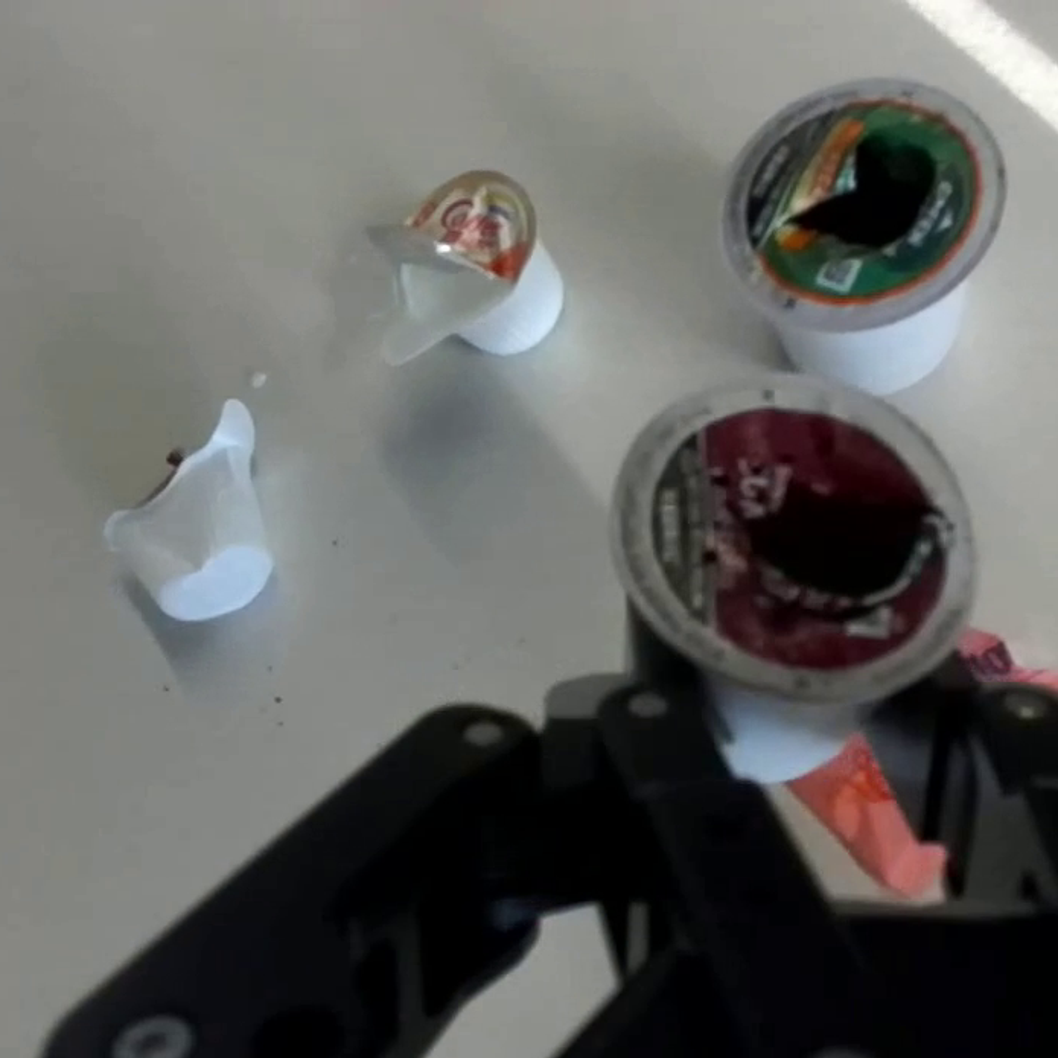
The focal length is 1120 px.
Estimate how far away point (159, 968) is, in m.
0.086
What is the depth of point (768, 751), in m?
0.153
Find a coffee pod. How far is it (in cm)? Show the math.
Location: (863, 200)
Opposite edges: (729, 177), (973, 268)
Apparent size = √((973 - 729)² + (268 - 177)²) = 260 px
Real size ≈ 4.7 cm
Depth = focal length · real size / apparent size = 1120 · 4.7 / 260 = 20.2 cm
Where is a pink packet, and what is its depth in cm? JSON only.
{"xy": [842, 789], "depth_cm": 20.9}
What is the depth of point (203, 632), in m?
0.266
